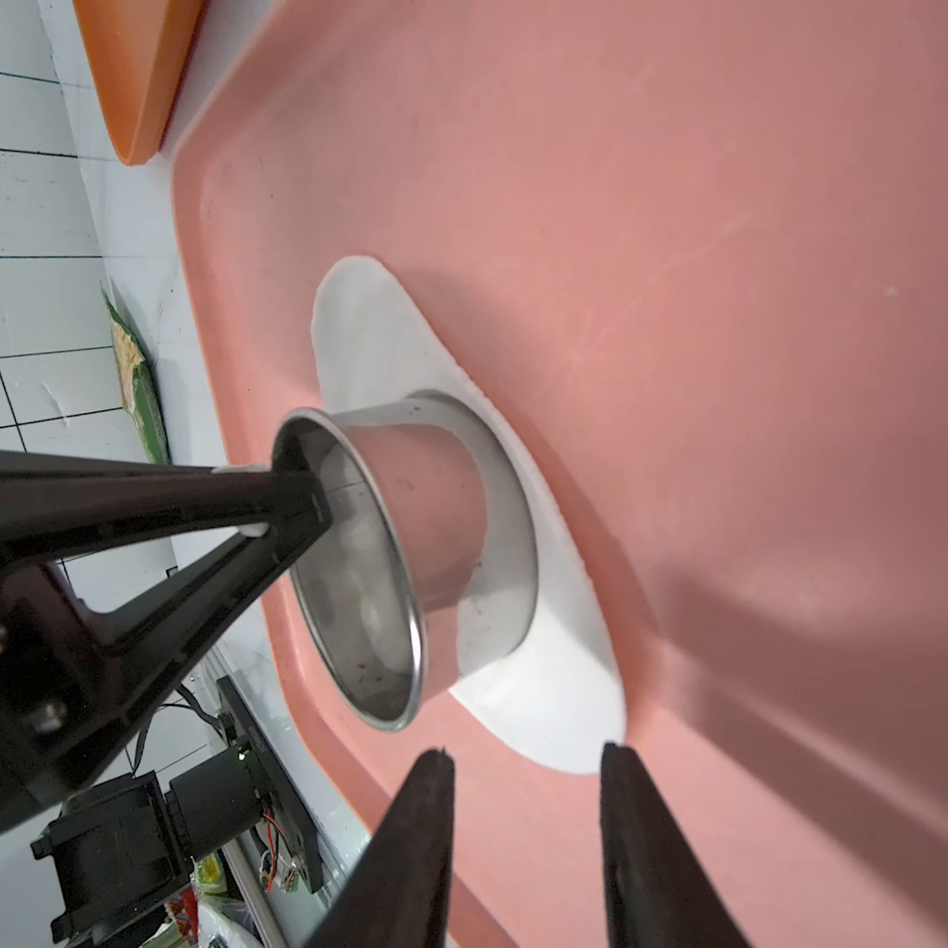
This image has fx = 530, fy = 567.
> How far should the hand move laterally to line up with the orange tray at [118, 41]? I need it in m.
Left: 0.220 m.
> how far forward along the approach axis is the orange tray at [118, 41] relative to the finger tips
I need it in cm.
~28.0 cm.
